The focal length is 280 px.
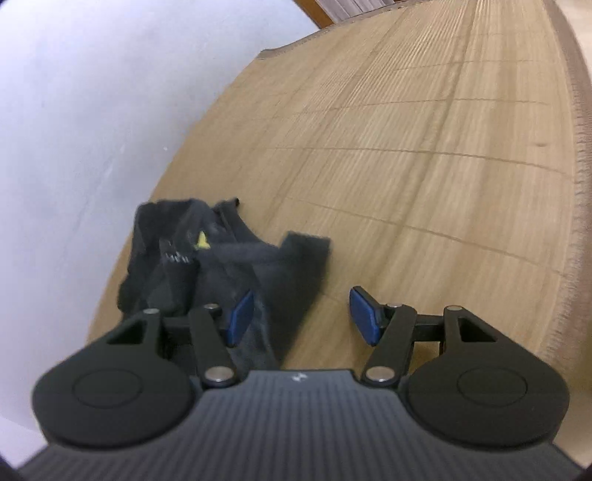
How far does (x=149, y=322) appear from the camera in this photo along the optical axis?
0.269 feet

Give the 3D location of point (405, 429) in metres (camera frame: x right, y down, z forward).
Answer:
(0.020, 0.034, 0.043)

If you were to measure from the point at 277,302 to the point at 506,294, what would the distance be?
0.455 ft

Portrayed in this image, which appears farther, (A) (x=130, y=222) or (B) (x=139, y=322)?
(A) (x=130, y=222)

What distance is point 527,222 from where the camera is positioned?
11.2cm

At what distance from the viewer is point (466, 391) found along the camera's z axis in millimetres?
49

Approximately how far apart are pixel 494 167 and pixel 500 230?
4.5 centimetres

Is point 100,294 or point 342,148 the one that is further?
point 100,294

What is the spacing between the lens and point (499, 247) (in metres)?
0.12

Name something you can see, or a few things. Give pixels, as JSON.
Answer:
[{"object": "shirt", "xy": [207, 259]}]

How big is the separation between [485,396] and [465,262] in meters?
0.10

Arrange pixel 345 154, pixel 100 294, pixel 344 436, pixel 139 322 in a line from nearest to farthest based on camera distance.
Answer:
1. pixel 344 436
2. pixel 139 322
3. pixel 345 154
4. pixel 100 294

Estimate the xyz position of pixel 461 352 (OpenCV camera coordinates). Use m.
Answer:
(0.044, 0.027, 0.063)

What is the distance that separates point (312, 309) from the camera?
0.590 ft

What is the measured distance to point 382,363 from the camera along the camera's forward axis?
65 millimetres

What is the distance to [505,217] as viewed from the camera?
122 mm

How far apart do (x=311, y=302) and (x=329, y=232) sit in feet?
0.17

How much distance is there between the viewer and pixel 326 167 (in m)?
0.23
